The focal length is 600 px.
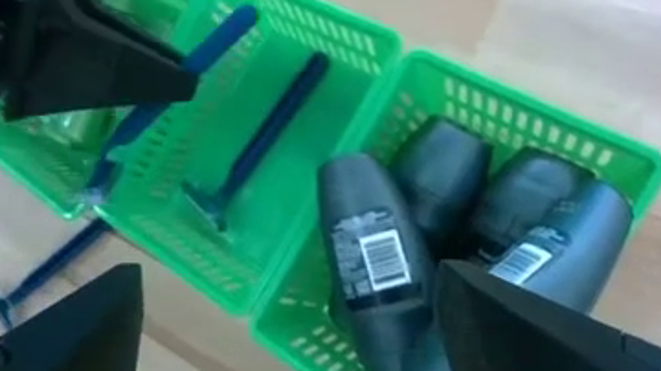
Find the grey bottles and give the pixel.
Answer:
[368,263]

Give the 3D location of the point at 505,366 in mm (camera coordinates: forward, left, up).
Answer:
(88, -24, -26)

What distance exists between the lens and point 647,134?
0.961ft

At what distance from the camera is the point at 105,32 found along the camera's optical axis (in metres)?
0.230

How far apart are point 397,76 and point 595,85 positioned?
0.326 feet

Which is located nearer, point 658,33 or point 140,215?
point 658,33

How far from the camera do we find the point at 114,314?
0.274 feet

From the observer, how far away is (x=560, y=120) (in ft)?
0.822

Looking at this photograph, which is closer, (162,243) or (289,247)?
(289,247)

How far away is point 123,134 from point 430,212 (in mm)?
142

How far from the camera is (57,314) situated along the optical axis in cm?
7.7

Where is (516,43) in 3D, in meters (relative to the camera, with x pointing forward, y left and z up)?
(0.316, -0.092, 0.071)

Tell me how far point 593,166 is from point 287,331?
6.01 inches

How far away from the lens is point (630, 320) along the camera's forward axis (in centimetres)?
28.3

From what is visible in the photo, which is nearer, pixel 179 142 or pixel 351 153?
pixel 351 153

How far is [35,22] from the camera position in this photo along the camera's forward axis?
208 millimetres

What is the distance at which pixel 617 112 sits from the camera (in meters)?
0.298

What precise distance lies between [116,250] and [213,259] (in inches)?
3.00
